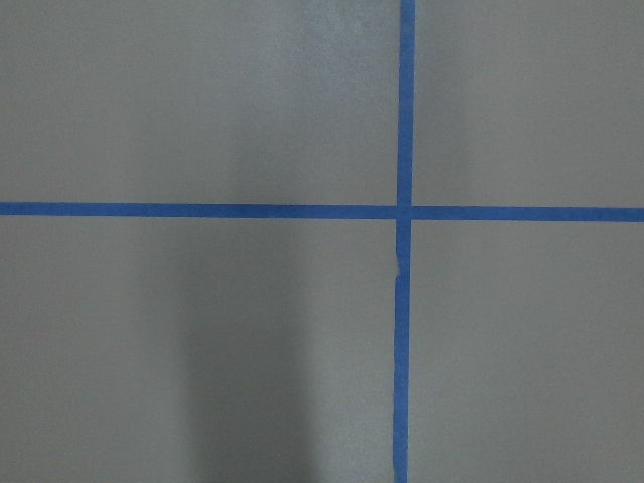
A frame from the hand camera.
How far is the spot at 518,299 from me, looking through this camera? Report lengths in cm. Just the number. 32.9
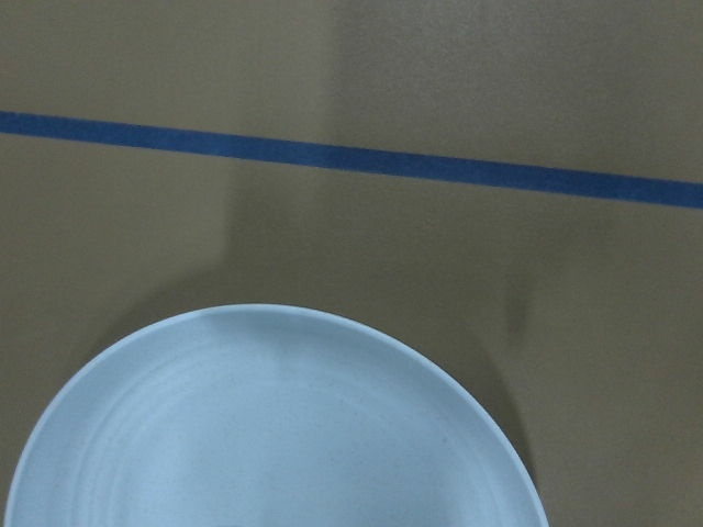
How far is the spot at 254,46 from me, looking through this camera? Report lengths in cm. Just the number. 21.6
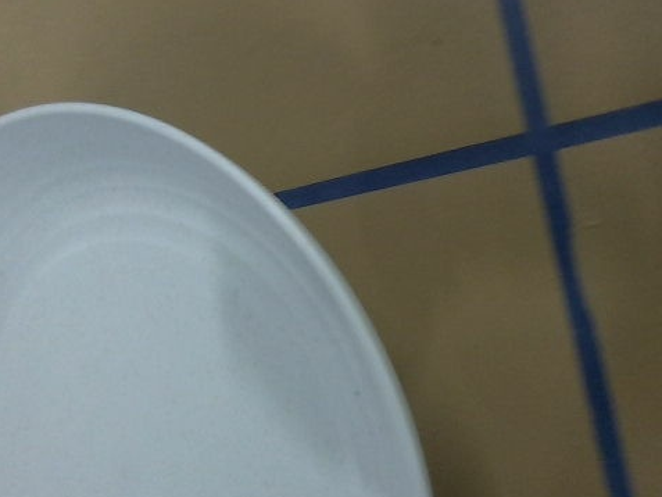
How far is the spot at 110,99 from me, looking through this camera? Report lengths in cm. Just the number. 35.0
